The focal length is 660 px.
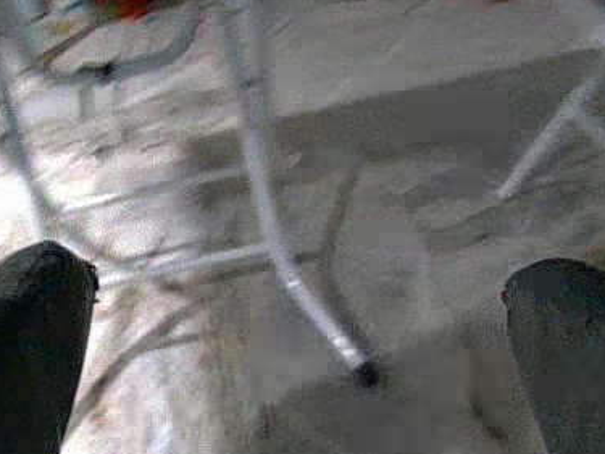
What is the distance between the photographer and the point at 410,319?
39.57 inches

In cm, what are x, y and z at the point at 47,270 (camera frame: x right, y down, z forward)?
(-3.3, 0.6, 8.3)

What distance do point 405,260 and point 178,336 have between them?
0.393m

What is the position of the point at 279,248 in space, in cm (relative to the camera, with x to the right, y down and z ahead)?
(-3.4, 3.2, 95.6)

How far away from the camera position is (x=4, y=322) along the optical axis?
0.070 m

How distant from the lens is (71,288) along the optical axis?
0.289 ft

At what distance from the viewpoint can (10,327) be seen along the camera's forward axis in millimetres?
70

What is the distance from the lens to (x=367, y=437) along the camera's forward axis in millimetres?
879

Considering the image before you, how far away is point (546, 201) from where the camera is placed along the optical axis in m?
1.166

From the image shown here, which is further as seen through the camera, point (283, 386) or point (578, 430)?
point (283, 386)

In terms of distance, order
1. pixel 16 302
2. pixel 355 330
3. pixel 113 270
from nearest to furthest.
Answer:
pixel 16 302 < pixel 355 330 < pixel 113 270

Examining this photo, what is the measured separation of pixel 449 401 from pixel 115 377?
19.84 inches

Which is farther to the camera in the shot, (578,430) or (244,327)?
(244,327)

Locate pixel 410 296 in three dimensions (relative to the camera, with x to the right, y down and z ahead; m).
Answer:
(0.167, 0.110, 1.038)

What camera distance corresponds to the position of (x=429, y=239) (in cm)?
112.9

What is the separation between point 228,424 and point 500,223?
56.5cm

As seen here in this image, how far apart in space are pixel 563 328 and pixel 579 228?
1.097 metres

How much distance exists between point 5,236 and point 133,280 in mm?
396

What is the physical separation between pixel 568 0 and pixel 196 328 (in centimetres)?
71.4

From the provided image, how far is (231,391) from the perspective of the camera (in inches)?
37.56

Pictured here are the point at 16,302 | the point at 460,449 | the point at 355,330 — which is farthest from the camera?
the point at 355,330

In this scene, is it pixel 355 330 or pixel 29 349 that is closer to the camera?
pixel 29 349

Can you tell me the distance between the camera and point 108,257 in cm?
120.8
